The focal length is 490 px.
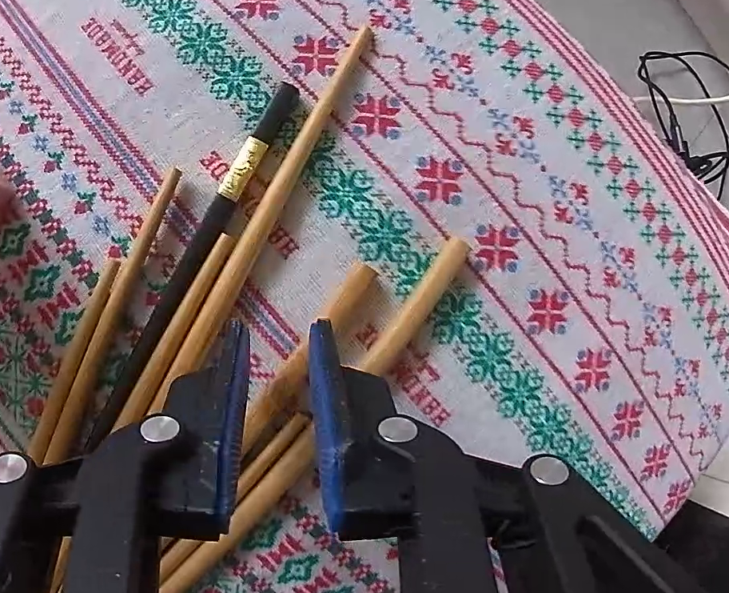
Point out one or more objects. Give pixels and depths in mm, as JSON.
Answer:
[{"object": "bamboo chopsticks", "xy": [282, 190], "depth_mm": 139}, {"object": "desk", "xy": [562, 138], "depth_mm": 158}]

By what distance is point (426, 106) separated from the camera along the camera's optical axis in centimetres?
15.1

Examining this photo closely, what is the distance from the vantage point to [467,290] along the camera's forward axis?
152 millimetres

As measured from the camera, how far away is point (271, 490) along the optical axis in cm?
14.0

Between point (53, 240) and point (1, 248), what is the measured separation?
21 mm

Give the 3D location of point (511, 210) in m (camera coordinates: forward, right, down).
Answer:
(0.155, 0.049, -0.026)

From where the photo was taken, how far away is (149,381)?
0.439ft

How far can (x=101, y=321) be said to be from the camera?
13.2 centimetres

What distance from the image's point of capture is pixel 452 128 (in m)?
0.15

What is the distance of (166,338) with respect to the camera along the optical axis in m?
0.13

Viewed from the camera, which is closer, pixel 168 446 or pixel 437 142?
pixel 168 446

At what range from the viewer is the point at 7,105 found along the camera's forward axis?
0.420 ft

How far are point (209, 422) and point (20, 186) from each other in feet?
0.36

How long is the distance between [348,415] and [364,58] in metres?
0.11

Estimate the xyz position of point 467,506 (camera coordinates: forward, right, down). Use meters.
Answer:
(0.071, 0.017, 0.033)

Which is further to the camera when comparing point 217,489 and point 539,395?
point 539,395

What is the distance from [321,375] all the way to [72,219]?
0.10 metres

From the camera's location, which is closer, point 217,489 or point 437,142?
point 217,489
